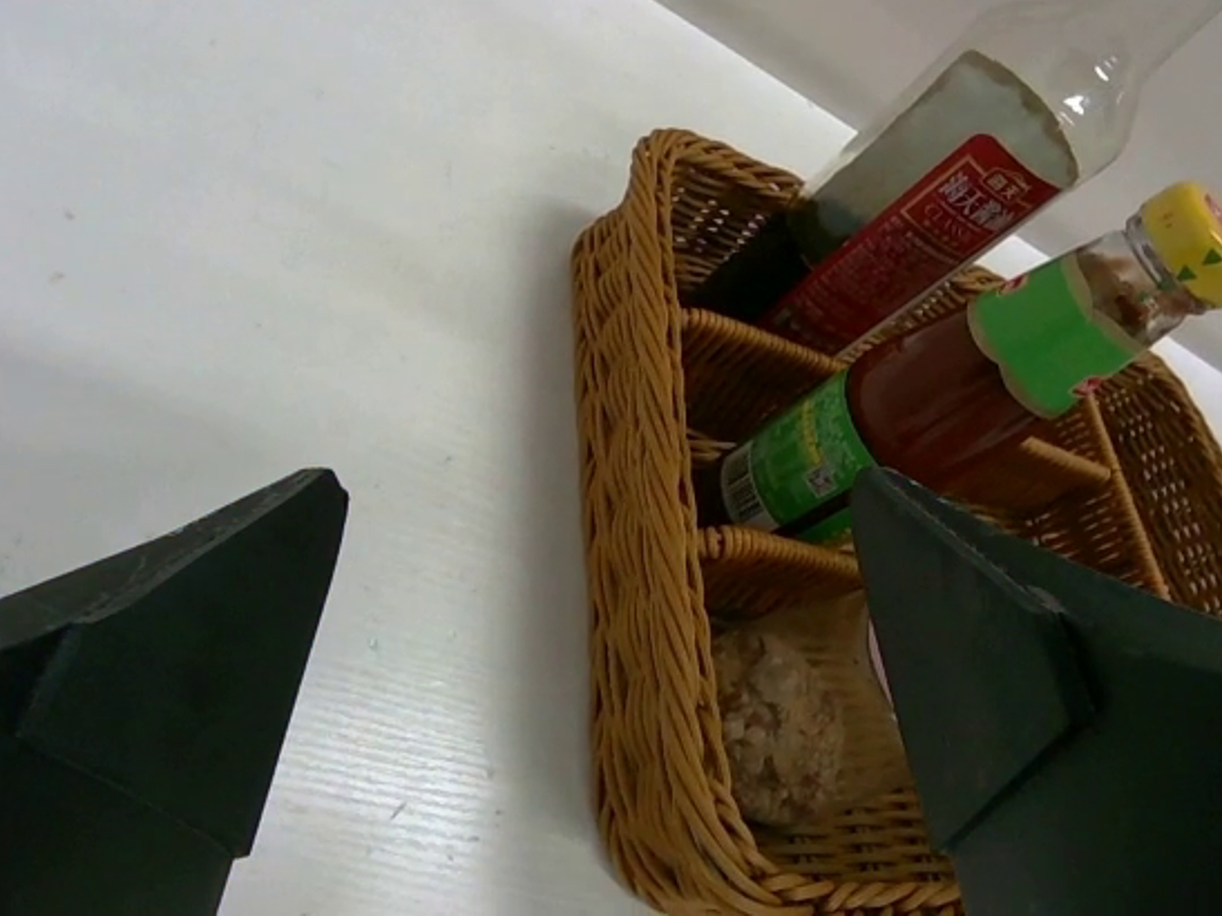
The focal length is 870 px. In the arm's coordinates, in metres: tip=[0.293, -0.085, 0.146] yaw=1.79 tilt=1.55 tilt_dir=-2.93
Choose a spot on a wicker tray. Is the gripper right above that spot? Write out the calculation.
Wicker tray: at (1124, 490)
Going straight down, the gripper lands at: (342, 708)
Error right in the image ≈ 0.328 m
Error up in the image ≈ 0.139 m
Image right, in the arm's axes = (cos(yaw), sin(yaw)) = (cos(1.79), sin(1.79)) = (-0.217, 0.976)
Image up, in the arm's axes = (-sin(yaw), cos(yaw)) = (-0.976, -0.217)
Move = error right * image right + error up * image up = 0.328 * (-0.217, 0.976) + 0.139 * (-0.976, -0.217) = (-0.207, 0.290) m
Goal = tip + move = (0.293, -0.085) + (-0.207, 0.290) = (0.086, 0.205) m
Length of the move = sqrt((-0.207)^2 + 0.290^2) = 0.356 m
Lined up (within 0.02 m)? 0.356 >= 0.02, so no
